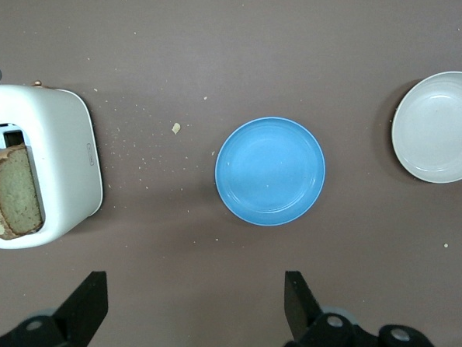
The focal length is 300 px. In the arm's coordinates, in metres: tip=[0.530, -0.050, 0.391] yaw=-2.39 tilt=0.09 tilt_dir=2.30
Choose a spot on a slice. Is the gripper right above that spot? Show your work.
Slice: at (5, 183)
Spot straight below the gripper: (210, 158)
Gap right in the image: about -0.233 m
Gap up in the image: about 0.011 m (as if seen from straight overhead; perspective puts the point's pixel below the landing spot)
Image right, in the arm's axes = (cos(yaw), sin(yaw)) = (cos(-2.39), sin(-2.39)) = (-0.731, -0.683)
Image up, in the arm's axes = (-sin(yaw), cos(yaw)) = (0.683, -0.731)
Move = gap right * image right + gap up * image up = -0.233 * (-0.731, -0.683) + 0.011 * (0.683, -0.731) = (0.178, 0.151) m
Target = tip + move = (0.530, -0.050) + (0.178, 0.151) = (0.708, 0.101) m
Distance to move = sqrt(0.178^2 + 0.151^2) = 0.233 m
Lined up (within 0.02 m)? 0.233 >= 0.02, so no
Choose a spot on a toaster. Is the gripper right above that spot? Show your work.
Toaster: at (48, 119)
Spot straight below the gripper: (210, 158)
Gap right in the image: about -0.214 m
Gap up in the image: about 0.082 m
Image right, in the arm's axes = (cos(yaw), sin(yaw)) = (cos(-2.39), sin(-2.39)) = (-0.731, -0.683)
Image up, in the arm's axes = (-sin(yaw), cos(yaw)) = (0.683, -0.731)
Move = gap right * image right + gap up * image up = -0.214 * (-0.731, -0.683) + 0.082 * (0.683, -0.731) = (0.212, 0.086) m
Target = tip + move = (0.530, -0.050) + (0.212, 0.086) = (0.742, 0.036) m
Distance to move = sqrt(0.212^2 + 0.086^2) = 0.229 m
Lined up (within 0.02 m)? 0.229 >= 0.02, so no
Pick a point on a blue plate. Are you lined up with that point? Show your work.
Blue plate: at (271, 166)
Spot straight below the gripper: (210, 158)
Gap right in the image: about 0.112 m
Gap up in the image: about -0.017 m
Image right, in the arm's axes = (cos(yaw), sin(yaw)) = (cos(-2.39), sin(-2.39)) = (-0.731, -0.683)
Image up, in the arm's axes = (-sin(yaw), cos(yaw)) = (0.683, -0.731)
Move = gap right * image right + gap up * image up = 0.112 * (-0.731, -0.683) + (-0.017) * (0.683, -0.731) = (-0.093, -0.064) m
Target = tip + move = (0.530, -0.050) + (-0.093, -0.064) = (0.437, -0.114) m
Distance to move = sqrt((-0.093)^2 + (-0.064)^2) = 0.113 m
Lined up (within 0.02 m)? 0.113 >= 0.02, so no
